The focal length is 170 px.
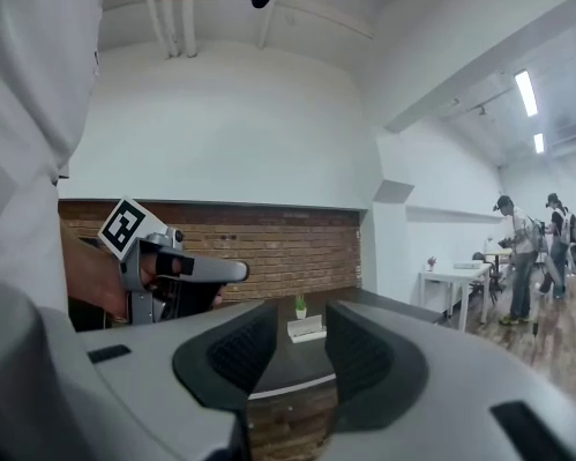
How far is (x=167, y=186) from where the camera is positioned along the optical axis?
0.972 meters

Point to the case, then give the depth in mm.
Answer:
[305,328], 720 mm

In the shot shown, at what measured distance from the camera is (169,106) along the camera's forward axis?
0.982m

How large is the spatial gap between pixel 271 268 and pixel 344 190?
32.15 inches

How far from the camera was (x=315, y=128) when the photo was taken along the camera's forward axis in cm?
127.3

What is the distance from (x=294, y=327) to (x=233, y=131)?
125.5cm

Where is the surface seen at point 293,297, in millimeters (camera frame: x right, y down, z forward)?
(38, 484, 1221)

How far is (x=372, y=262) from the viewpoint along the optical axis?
1.313 metres

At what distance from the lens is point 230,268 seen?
7.79 inches

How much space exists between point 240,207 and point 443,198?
233.3 centimetres

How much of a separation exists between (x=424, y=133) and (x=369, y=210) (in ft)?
5.428

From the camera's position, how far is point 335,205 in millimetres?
1268

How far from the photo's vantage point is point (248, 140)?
1.123 metres

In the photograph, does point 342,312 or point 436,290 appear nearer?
point 342,312

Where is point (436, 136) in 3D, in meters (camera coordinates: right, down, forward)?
(2.171, -1.347, 1.818)

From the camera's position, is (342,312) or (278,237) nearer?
(342,312)

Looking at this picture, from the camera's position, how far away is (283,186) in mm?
1171

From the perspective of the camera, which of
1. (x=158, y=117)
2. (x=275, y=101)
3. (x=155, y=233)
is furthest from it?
(x=275, y=101)
